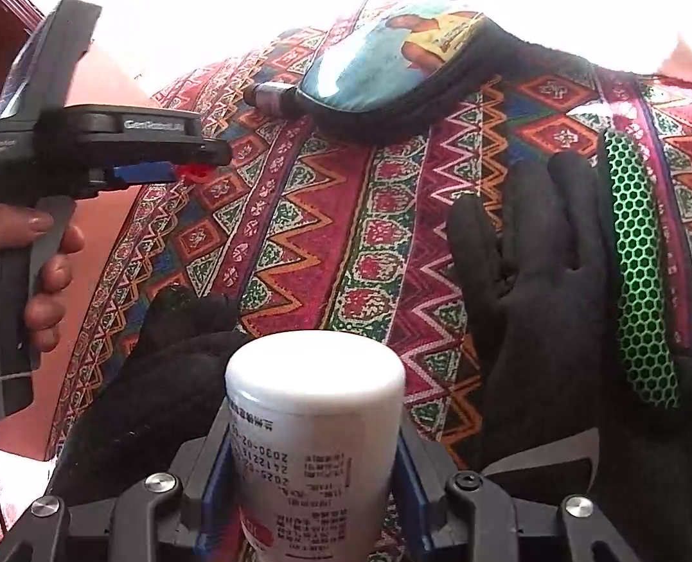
how far away is the upright white bottle at pixel 315,455 from the camera in this shot
Report lengths in centimetres.
Roughly 7.9 centimeters.
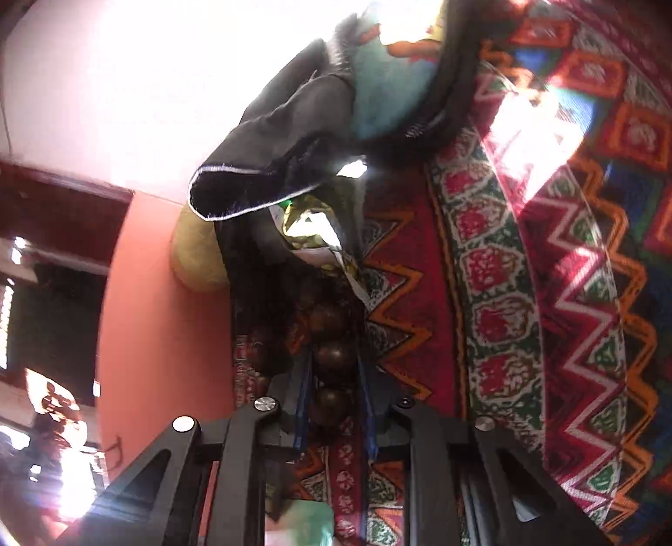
how far away is the patterned cloth at pixel 553,297 from the camera in this shot
Report lengths in centimetres.
Roughly 7.0 centimeters.
